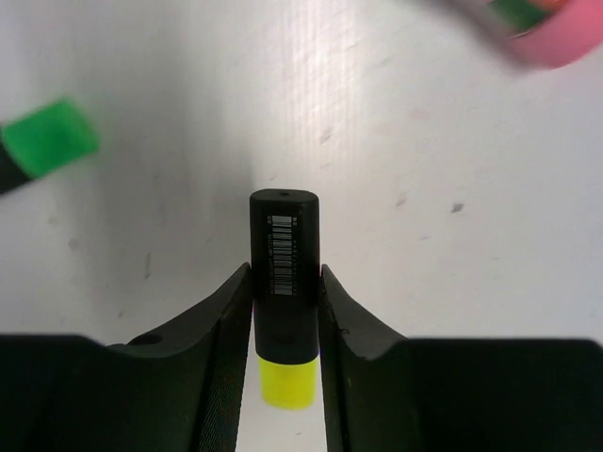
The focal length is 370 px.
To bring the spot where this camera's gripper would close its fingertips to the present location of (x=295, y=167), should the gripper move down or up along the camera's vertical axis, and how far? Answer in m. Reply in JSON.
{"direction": "up", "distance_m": 0.053}

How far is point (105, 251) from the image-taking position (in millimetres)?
211

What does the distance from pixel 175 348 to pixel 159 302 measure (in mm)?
174

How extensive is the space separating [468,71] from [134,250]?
0.710 ft

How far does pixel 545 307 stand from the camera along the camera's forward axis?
0.277 metres

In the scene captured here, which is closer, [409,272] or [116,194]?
[116,194]

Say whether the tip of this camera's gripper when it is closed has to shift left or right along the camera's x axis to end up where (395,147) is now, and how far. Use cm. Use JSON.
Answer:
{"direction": "right", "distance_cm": 6.1}

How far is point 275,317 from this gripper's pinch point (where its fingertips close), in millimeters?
20

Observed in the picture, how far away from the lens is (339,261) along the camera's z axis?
0.237 metres

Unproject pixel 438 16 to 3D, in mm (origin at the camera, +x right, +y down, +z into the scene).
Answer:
(72, -114, 193)

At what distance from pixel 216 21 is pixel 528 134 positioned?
0.192 m

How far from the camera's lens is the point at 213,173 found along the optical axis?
0.205 m

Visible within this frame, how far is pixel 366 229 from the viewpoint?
0.231 m

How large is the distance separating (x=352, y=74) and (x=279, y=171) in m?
0.066

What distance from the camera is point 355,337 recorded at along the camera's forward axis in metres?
0.078

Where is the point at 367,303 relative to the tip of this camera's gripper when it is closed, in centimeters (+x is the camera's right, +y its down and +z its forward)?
(5.1, 3.3, 10.2)

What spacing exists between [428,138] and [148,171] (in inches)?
6.29

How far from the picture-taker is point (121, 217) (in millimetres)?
206

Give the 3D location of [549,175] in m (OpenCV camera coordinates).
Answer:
(0.161, -0.036, 0.237)

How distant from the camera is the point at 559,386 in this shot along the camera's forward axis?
0.101 ft

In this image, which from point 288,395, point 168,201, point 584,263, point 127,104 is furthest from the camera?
point 584,263

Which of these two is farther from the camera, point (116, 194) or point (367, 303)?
point (367, 303)

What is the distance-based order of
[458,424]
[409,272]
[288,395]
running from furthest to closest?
[409,272], [288,395], [458,424]

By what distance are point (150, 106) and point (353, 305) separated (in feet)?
0.497

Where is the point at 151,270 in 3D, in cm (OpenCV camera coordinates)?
(-9.0, 2.3, 22.0)

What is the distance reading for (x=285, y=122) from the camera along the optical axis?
0.201 meters

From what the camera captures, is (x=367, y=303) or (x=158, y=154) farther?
(x=367, y=303)
